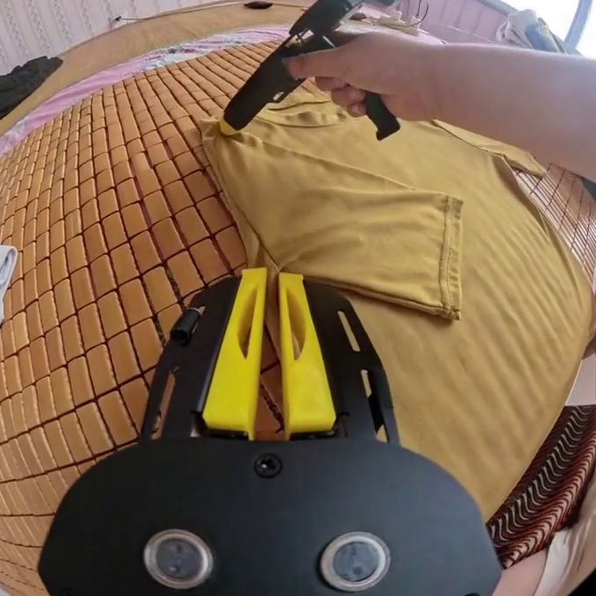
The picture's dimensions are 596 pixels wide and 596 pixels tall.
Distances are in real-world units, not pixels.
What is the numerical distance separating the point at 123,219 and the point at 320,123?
268mm

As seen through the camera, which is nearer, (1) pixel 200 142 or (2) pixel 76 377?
(2) pixel 76 377

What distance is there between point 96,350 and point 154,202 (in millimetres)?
152

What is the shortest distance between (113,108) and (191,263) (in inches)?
14.90

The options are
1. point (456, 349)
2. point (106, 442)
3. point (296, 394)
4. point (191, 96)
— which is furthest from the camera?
point (191, 96)

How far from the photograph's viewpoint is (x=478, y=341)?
20.0 centimetres

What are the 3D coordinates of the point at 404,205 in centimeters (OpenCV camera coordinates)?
(11.5, -9.5, 24.2)

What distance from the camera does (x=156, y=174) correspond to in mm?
227

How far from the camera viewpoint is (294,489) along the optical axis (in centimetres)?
4.5

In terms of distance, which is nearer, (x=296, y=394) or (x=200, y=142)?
(x=296, y=394)

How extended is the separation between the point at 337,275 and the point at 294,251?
4.2 centimetres

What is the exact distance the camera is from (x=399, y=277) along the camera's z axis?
0.688 ft

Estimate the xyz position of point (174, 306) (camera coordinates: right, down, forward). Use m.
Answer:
(-0.097, 0.009, 0.184)

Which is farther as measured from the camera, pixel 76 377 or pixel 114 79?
pixel 114 79

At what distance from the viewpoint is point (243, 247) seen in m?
0.205

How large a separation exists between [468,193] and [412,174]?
0.087 meters

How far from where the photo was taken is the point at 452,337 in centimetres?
19.8

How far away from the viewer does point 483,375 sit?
0.623ft

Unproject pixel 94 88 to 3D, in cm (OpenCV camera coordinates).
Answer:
(-45.8, -46.3, 30.8)

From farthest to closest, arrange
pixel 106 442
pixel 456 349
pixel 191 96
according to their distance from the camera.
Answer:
pixel 191 96 > pixel 456 349 > pixel 106 442

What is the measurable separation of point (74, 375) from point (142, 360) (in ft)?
0.232

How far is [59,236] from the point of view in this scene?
190 mm

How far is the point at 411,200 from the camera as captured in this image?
24.6 cm
